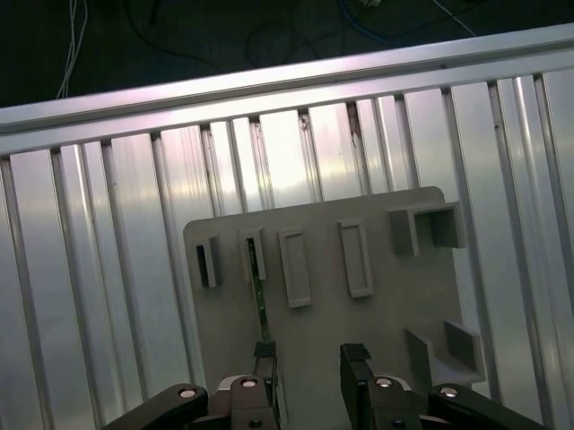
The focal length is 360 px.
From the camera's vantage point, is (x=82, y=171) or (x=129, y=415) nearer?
(x=129, y=415)

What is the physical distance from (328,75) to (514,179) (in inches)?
6.89

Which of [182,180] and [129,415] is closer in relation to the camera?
[129,415]

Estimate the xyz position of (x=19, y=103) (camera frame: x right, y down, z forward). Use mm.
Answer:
(-822, -361, 1085)

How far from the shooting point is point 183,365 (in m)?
0.280

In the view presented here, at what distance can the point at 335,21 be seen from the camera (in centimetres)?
110.2

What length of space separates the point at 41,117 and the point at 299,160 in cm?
20.6

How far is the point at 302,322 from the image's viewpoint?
27.4 centimetres

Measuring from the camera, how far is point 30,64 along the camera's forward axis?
42.61 inches

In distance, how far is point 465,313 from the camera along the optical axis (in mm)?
285

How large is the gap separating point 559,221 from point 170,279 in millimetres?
321

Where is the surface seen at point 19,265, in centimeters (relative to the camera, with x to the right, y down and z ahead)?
(-21.1, 3.6, 27.8)

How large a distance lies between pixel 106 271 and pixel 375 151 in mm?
235

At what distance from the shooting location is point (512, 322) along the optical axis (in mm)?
288

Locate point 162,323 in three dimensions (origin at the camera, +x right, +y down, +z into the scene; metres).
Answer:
(-0.097, 0.082, 0.280)

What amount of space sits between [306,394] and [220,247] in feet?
0.434

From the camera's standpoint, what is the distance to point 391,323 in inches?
10.89

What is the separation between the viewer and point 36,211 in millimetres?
278

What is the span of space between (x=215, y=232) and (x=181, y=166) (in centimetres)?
6.0

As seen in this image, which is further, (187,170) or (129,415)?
(187,170)

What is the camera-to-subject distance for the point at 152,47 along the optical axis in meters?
1.084
